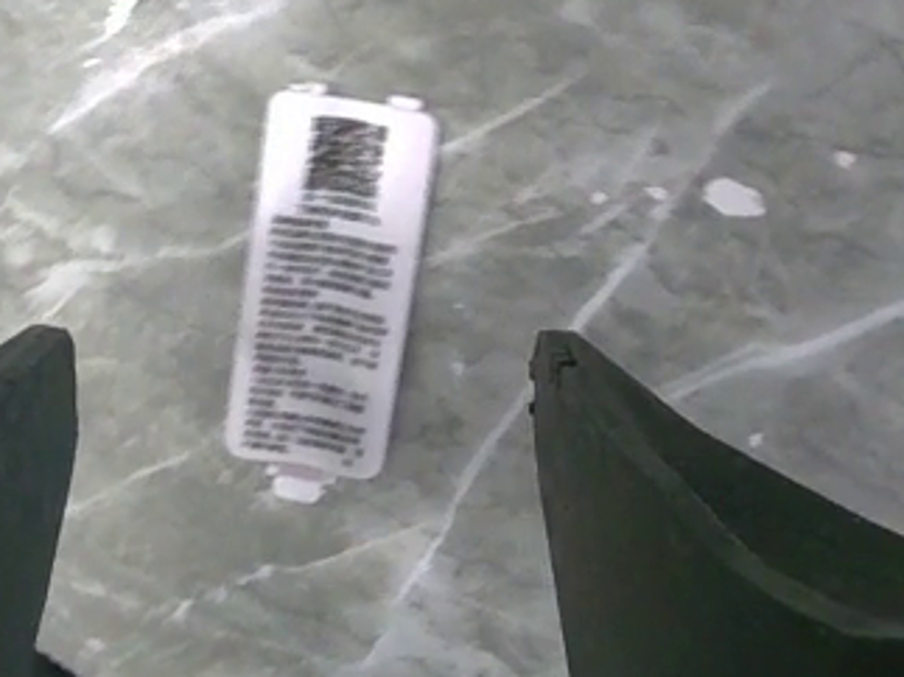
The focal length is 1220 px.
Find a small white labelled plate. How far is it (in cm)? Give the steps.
Position in the image: (334, 283)
Edge pixels: (244, 285), (413, 306)
Size in pixels = √((413 − 244)² + (306 − 285)²) = 170 px
Real size ≈ 2.6 cm
Depth = focal length × real size / size in pixels = 1220 × 2.6 / 170 = 18.7 cm
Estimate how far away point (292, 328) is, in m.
0.18
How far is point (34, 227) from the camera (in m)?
0.18
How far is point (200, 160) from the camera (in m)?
0.18
